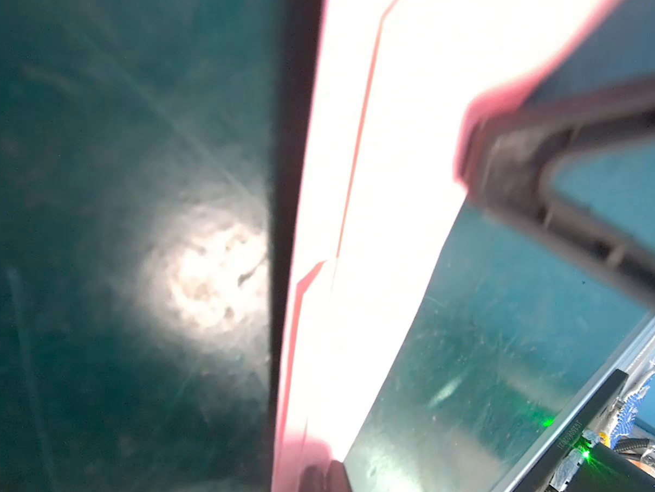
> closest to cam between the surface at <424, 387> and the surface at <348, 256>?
surface at <348, 256>
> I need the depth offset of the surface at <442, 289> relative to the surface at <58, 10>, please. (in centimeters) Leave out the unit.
6.4
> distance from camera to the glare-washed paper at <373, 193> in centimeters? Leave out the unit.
6.8
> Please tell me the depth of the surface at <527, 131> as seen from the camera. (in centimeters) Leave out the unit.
7.0
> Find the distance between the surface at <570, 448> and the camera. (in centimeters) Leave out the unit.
28.9
